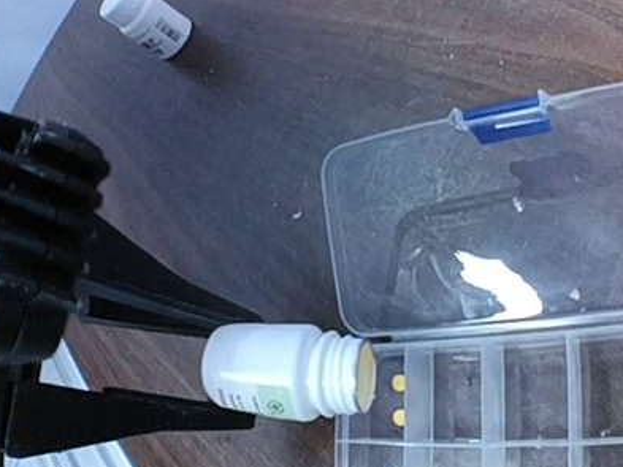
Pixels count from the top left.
the spot at pixel <504, 121> further than 78mm from cam
Return JSON.
Answer: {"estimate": true}
Tell me: the spot at pixel <251, 330> or the spot at pixel <254, 261>, which is nearer the camera? Return JSON.
Answer: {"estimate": "spot at pixel <251, 330>"}
Please verify whether the lens is less than 77mm from the spot at pixel <500, 130>. Return JSON.
Answer: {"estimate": false}
How distant is the spot at pixel <251, 330> from the spot at pixel <254, 261> in millimetres? Return JSON.
Answer: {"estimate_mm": 83}
